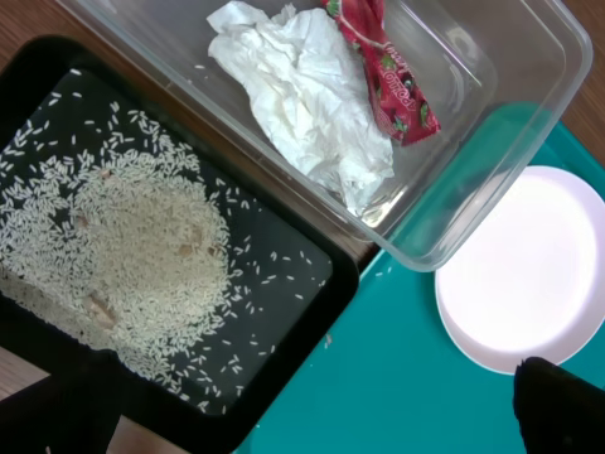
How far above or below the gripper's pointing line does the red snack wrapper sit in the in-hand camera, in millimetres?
up 11 millimetres

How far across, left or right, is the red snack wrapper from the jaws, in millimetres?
right 61 millimetres

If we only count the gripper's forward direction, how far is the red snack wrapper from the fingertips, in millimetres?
220 millimetres

